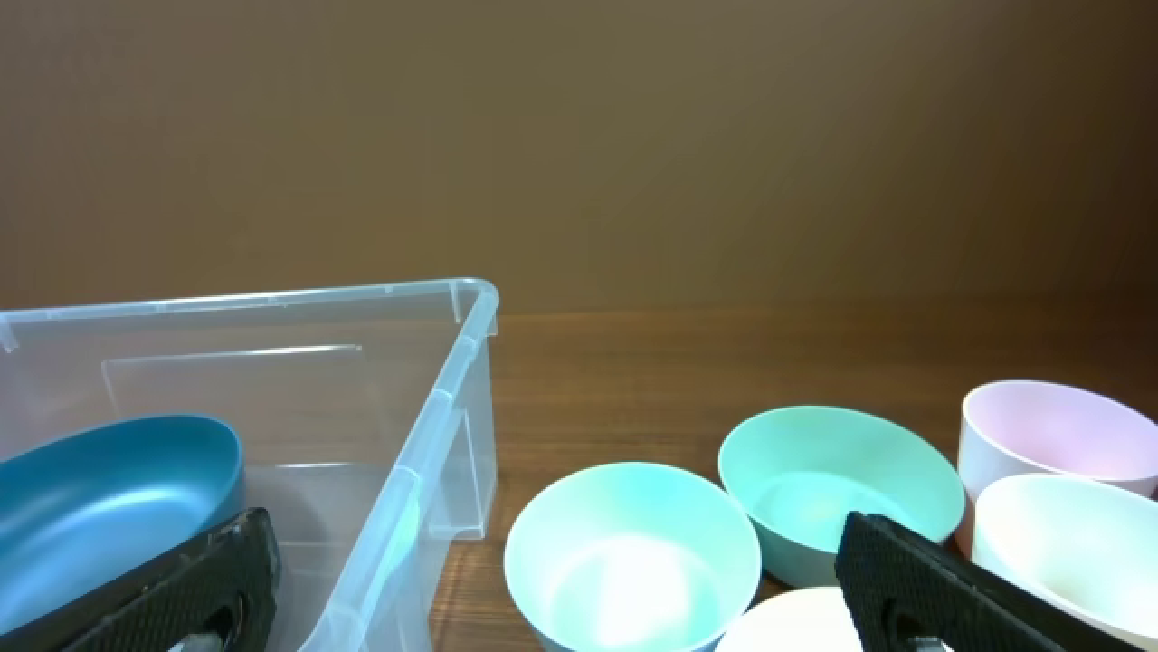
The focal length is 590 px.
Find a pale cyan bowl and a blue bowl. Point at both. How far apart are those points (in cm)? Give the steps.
Pale cyan bowl: pixel (634, 549), depth ≈ 32.6 cm
Blue bowl: pixel (114, 491), depth ≈ 37.4 cm
Gap across the image ≈ 32.9 cm
Depth gap = 37.4 - 32.6 = 4.8 cm
Distance = √(gap across the image² + depth gap²) = √(32.9² + 4.8²) = 33.2 cm
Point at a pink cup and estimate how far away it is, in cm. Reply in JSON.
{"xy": [1039, 426], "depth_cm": 30.4}
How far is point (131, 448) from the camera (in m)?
0.380
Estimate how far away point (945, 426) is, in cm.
40.6
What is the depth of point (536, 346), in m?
0.572
